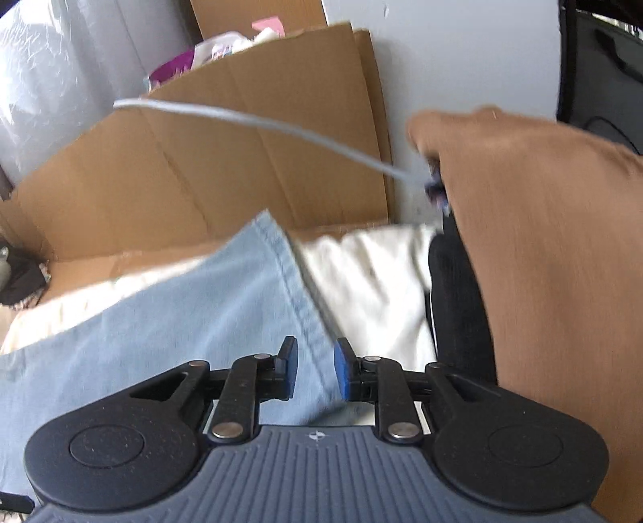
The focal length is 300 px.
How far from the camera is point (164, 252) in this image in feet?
1.360

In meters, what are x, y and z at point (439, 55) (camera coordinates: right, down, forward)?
(0.101, -0.187, 0.191)

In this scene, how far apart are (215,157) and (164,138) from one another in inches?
2.70

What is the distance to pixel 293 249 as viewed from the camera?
277 millimetres

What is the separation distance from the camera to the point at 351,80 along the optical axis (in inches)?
8.28

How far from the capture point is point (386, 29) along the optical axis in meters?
0.181

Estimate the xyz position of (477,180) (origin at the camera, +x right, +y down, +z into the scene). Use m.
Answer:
(0.074, -0.045, 0.124)

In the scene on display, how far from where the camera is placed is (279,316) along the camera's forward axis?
0.798 feet

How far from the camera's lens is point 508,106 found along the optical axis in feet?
0.701

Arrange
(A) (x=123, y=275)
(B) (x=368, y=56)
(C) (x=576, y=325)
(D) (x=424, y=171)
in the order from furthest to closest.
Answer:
(A) (x=123, y=275) > (D) (x=424, y=171) > (B) (x=368, y=56) > (C) (x=576, y=325)

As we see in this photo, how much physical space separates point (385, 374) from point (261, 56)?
0.249m

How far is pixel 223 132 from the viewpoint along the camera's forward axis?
0.269m

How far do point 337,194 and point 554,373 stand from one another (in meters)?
0.278

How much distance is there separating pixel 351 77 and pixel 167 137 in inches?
8.23

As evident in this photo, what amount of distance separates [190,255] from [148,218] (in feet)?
0.298

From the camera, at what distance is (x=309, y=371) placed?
20.5 centimetres

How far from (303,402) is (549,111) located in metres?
0.358

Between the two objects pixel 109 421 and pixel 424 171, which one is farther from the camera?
pixel 424 171

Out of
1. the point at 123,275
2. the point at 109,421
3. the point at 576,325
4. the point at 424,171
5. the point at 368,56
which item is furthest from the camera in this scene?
the point at 123,275

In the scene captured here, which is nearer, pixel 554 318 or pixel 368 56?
pixel 554 318

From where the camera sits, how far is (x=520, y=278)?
0.309ft

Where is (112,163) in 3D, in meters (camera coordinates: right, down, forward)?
(-0.283, -0.150, 0.312)

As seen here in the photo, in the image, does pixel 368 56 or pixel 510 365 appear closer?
pixel 510 365
